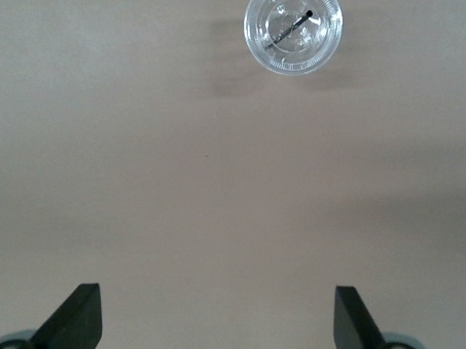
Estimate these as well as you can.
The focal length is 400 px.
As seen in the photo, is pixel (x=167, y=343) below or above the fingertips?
In the photo, pixel (x=167, y=343) is below the fingertips.

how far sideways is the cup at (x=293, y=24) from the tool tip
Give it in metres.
Just about 0.059 metres to the right.

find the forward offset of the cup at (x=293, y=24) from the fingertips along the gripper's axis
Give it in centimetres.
About 25.7 centimetres along the axis.

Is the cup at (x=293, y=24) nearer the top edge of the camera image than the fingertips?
Yes.

